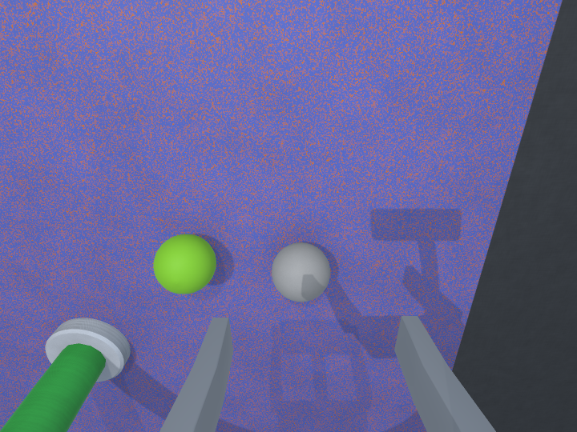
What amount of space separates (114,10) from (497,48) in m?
0.293

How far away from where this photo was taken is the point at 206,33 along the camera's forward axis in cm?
23.5

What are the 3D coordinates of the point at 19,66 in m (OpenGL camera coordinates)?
(-0.213, 0.119, -0.244)

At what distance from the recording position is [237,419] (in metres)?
0.450

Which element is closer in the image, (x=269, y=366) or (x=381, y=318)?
(x=381, y=318)

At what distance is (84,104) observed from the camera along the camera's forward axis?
25.7cm

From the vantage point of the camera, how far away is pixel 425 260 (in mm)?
327

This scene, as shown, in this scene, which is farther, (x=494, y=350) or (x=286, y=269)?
(x=494, y=350)

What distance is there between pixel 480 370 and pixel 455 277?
1.604 m

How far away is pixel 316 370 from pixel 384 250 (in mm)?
195

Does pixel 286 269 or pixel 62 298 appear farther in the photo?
pixel 62 298

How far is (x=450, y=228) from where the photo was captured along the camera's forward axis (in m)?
0.310

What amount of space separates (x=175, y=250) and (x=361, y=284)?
19.9 centimetres

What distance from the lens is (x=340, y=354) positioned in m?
0.390

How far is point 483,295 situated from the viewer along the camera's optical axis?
1.334m

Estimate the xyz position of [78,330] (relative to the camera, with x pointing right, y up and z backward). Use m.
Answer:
(-0.236, -0.130, -0.346)

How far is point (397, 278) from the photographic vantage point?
1.106 ft

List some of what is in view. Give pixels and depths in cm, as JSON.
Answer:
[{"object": "ball", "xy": [300, 272], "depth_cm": 27.0}]
